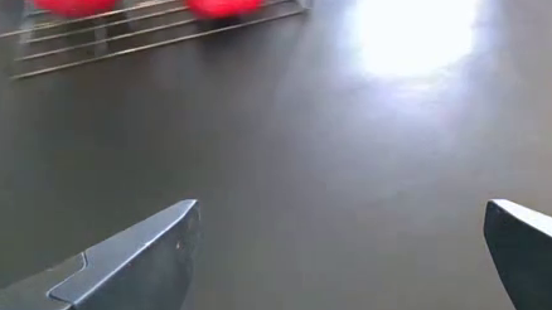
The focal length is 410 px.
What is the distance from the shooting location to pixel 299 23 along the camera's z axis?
34.7 centimetres

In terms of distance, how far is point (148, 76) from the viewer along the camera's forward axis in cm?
31.7

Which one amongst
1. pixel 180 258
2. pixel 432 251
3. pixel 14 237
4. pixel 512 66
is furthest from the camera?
pixel 512 66

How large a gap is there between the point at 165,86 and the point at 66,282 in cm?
25.2

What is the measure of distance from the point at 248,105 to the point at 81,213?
0.12m

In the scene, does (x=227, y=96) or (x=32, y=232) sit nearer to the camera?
(x=32, y=232)

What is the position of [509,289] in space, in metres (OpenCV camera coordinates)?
(0.056, 0.032, 0.092)

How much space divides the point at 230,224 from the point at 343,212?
59mm

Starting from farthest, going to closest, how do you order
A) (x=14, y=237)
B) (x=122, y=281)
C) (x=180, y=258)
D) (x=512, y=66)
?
(x=512, y=66) → (x=14, y=237) → (x=180, y=258) → (x=122, y=281)

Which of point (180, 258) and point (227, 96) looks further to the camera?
point (227, 96)

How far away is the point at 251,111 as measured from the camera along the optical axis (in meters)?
0.28

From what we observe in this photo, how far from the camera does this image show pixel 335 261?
0.19 meters

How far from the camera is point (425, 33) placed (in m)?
0.32

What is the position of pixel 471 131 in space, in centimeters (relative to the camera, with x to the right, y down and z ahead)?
(12.0, -1.4, 24.0)

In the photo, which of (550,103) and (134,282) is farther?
(550,103)

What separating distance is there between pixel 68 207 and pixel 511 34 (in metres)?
0.33

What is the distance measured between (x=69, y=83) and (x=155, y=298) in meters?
0.28

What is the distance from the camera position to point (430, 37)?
316mm

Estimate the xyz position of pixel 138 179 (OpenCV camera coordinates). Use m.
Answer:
(-0.079, 0.014, 0.245)

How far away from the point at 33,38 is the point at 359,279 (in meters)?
0.35

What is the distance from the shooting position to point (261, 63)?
0.31 meters

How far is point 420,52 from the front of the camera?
0.30 m

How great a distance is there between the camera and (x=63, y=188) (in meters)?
0.25
